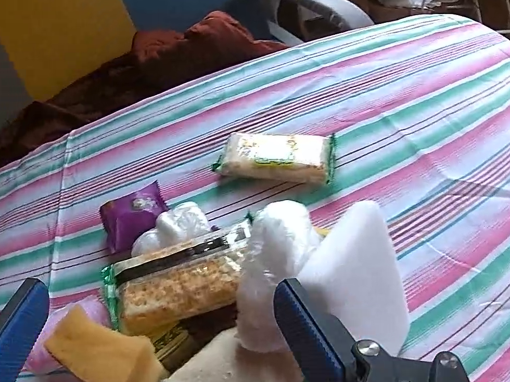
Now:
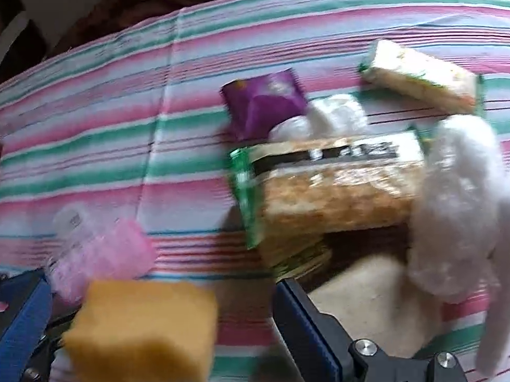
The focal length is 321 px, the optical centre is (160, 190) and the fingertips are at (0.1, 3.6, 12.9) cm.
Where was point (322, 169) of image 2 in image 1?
[166, 272]
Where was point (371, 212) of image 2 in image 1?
[209, 298]
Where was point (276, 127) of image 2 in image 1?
[135, 241]
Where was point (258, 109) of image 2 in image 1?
[124, 226]
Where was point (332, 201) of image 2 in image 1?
[174, 296]
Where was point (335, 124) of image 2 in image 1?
[179, 232]
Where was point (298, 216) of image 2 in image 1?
[149, 313]
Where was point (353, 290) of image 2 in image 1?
[212, 364]
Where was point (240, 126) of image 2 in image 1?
[113, 242]
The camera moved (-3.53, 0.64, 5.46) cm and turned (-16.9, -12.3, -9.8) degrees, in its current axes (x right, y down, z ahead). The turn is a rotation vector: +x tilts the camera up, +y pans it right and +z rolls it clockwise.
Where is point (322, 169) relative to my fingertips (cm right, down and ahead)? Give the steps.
Same point in image 1: (166, 272)
Lens distortion: too large to triangulate
Depth ≈ 13.4 cm
Right of the camera ≈ 7.5 cm
Down from the camera ≈ -1.0 cm
Offset = (right, down, depth) − fingertips = (7.5, -1.0, 13.4) − (0.1, 3.6, 12.9) = (7.4, -4.6, 0.5) cm
Is that point where the fingertips would close? no
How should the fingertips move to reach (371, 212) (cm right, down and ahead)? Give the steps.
Same point in image 1: (209, 298)
Lens distortion: too large to triangulate
Depth ≈ 11.7 cm
Right of the camera ≈ 9.2 cm
Down from the camera ≈ 1.0 cm
Offset = (right, down, depth) − fingertips = (9.2, 1.0, 11.7) − (0.1, 3.6, 12.9) = (9.1, -2.6, -1.2) cm
Is that point where the fingertips would close? no
